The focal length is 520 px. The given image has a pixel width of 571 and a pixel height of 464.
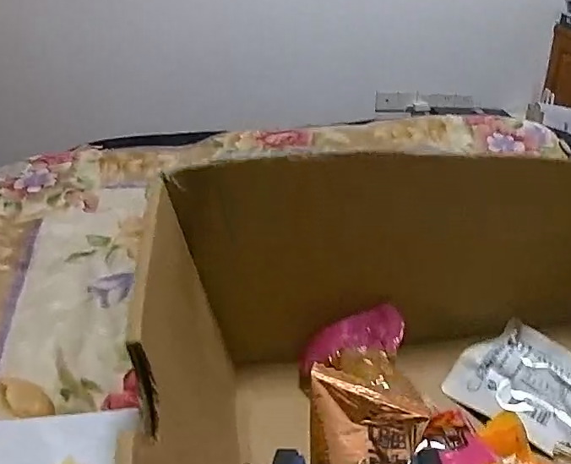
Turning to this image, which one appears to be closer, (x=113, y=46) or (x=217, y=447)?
(x=217, y=447)

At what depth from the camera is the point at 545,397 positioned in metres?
0.242

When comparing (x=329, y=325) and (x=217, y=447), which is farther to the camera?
(x=329, y=325)

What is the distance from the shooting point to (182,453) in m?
0.148

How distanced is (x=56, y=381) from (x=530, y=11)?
6.850 feet

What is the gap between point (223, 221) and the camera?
0.241 metres

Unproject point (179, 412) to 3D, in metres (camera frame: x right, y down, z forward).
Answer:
(-0.035, 0.056, 0.157)

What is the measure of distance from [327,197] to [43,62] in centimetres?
182.6

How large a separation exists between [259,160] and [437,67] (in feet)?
6.348

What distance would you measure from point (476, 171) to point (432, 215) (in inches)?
1.24

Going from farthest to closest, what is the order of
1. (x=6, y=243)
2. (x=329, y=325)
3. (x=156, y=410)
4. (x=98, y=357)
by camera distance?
(x=6, y=243) → (x=98, y=357) → (x=329, y=325) → (x=156, y=410)

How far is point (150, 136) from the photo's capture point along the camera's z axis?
121.6 cm

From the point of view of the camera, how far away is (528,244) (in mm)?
270

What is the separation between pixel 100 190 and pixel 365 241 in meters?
0.879

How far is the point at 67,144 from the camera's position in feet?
6.215

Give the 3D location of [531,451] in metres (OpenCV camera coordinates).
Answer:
(0.119, 0.104, 0.215)

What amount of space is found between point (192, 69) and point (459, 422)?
1808mm

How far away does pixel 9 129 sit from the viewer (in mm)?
1803

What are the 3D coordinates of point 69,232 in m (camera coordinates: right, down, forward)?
(-0.392, -0.014, 0.889)

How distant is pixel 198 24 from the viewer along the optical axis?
1740mm

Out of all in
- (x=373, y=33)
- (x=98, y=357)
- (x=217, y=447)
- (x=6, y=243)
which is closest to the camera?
(x=217, y=447)

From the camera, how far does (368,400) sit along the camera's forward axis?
0.405 ft

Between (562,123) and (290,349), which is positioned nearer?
(290,349)
